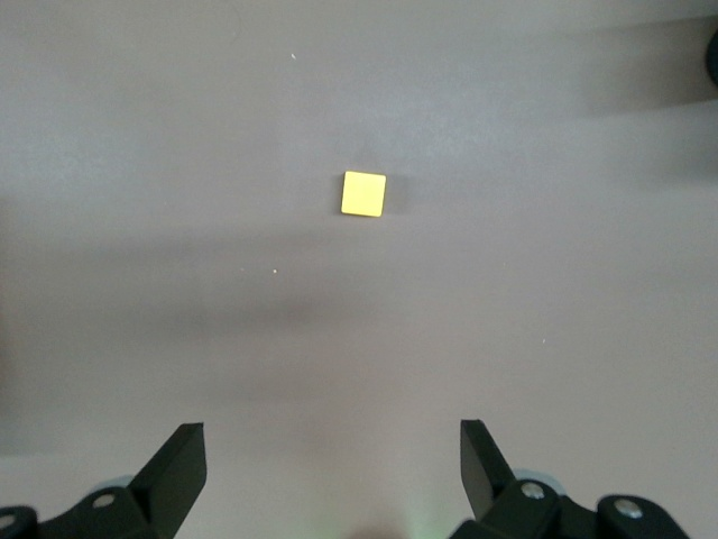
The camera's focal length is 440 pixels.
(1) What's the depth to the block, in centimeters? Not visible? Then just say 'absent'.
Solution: 53
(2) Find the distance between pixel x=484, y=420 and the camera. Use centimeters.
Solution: 64
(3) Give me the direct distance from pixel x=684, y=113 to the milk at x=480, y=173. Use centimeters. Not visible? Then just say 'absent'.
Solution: absent
